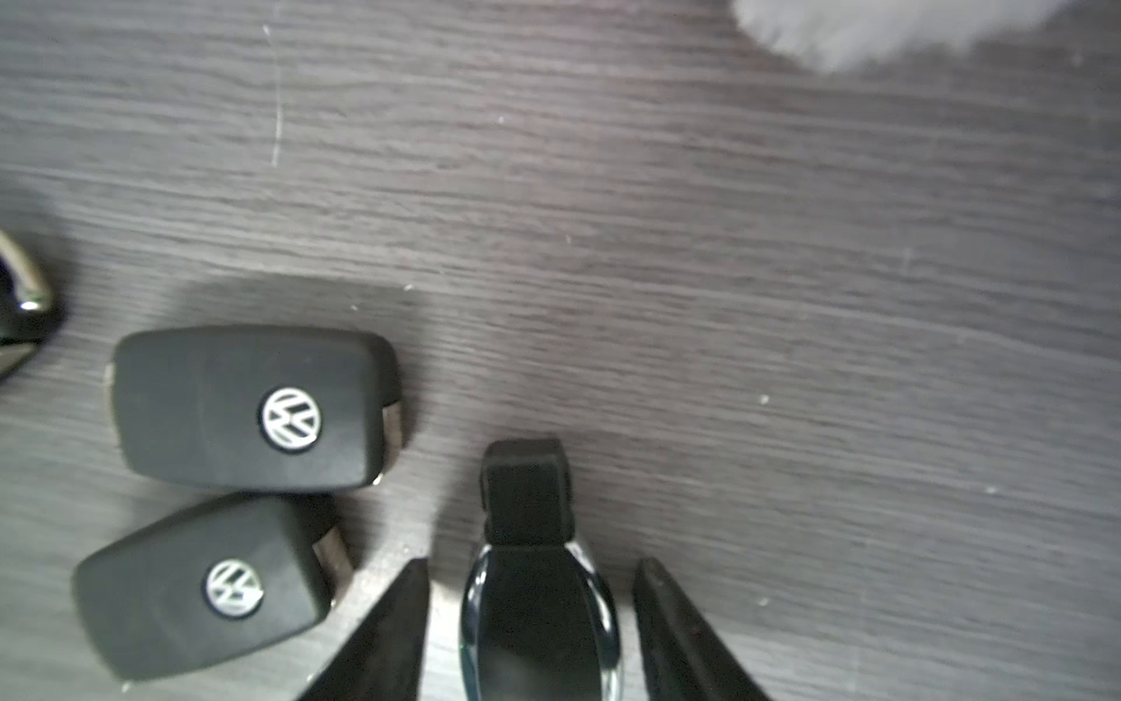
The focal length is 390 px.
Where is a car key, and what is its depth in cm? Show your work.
Position in the image: (243, 407)
Opposite edges: (254, 326), (254, 490)
Apparent size = 490 − 326 = 164 px
Actual size ≈ 3.4 cm
Distance = focal length × actual size / apparent size = 390 × 3.4 / 164 = 8.1 cm
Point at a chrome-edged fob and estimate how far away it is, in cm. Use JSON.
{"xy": [539, 624], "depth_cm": 7.8}
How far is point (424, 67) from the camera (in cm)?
8.9
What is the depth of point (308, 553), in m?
0.089
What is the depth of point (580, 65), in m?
0.087
